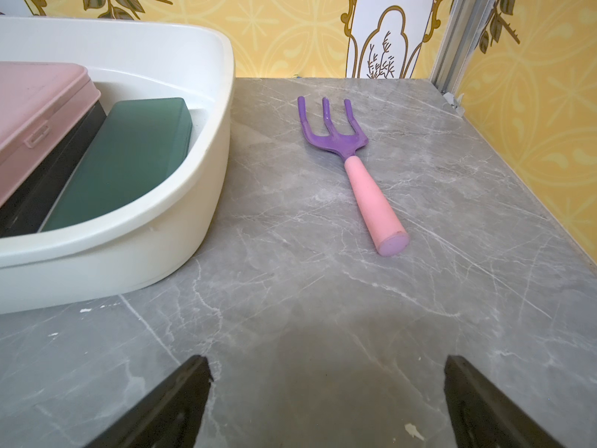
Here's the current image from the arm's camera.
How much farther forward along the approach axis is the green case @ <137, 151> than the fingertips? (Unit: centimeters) 15.6 cm
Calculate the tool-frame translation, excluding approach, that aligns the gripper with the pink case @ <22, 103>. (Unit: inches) 9.3 in left, 3.1 in up
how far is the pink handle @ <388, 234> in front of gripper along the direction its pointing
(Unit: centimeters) 10.6 cm
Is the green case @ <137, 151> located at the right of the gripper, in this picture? No
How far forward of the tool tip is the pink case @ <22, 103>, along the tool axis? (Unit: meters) 0.151 m
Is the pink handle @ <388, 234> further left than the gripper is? No
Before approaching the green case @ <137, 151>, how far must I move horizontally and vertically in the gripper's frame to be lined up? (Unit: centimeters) 16.0 cm left, 4.4 cm up
